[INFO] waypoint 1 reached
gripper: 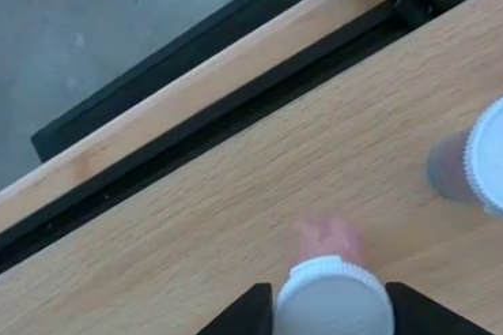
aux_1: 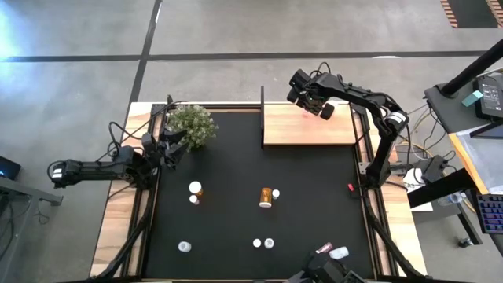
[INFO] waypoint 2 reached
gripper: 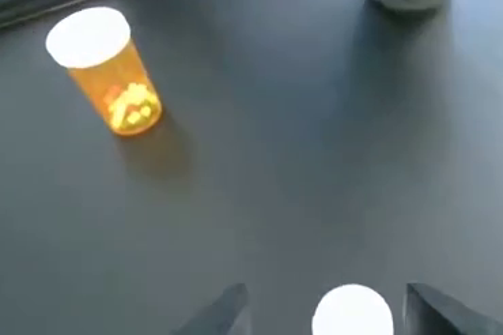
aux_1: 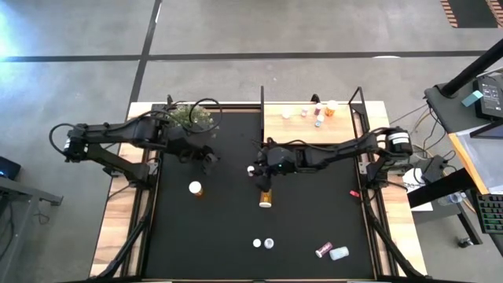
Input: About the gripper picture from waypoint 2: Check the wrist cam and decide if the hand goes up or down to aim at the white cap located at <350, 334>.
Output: down
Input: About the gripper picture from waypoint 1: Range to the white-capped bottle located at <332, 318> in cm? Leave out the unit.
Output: 9.3
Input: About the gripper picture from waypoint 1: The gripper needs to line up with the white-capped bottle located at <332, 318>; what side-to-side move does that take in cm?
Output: left: 0.3
